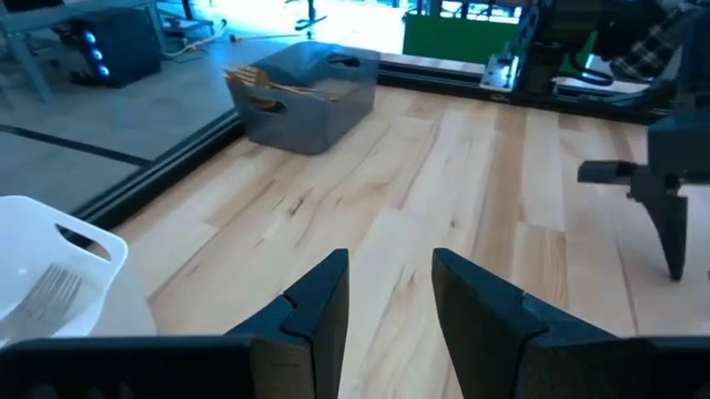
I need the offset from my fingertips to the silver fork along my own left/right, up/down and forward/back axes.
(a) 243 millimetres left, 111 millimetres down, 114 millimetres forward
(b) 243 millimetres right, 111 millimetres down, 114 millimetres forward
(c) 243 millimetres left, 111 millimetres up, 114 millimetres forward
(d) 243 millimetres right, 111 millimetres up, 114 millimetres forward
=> a
